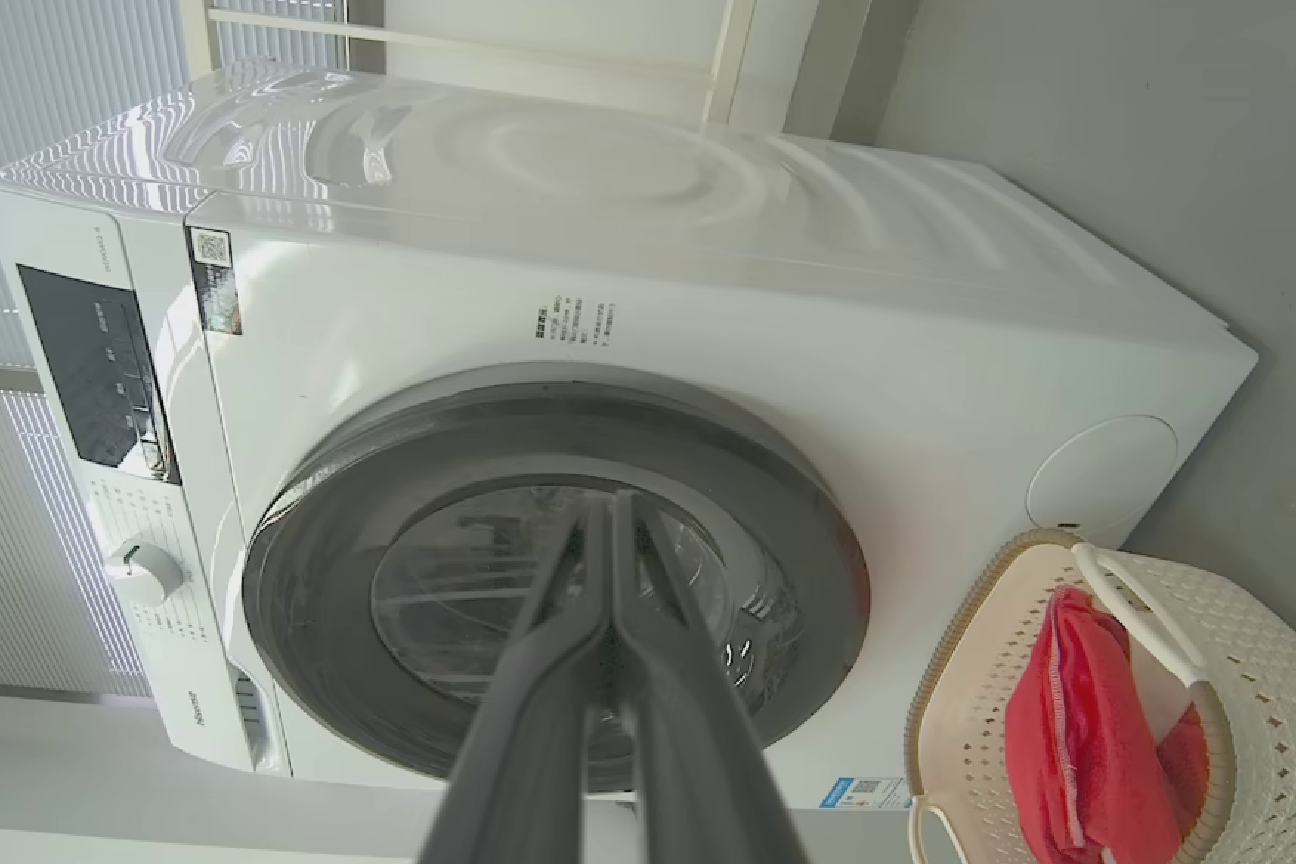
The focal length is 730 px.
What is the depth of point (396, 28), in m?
1.259
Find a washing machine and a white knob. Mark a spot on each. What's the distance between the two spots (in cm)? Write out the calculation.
Washing machine: pixel (420, 307), depth ~ 44.4 cm
White knob: pixel (138, 570), depth ~ 57.8 cm
Difference in the image plane ~ 31.3 cm
Depth difference = 57.8 - 44.4 = 13.4 cm
Distance = sqrt(difference in the image plane**2 + depth difference**2) = sqrt(31.3**2 + 13.4**2) = 34.0 cm
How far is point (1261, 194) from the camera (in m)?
0.508
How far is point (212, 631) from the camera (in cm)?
63.6
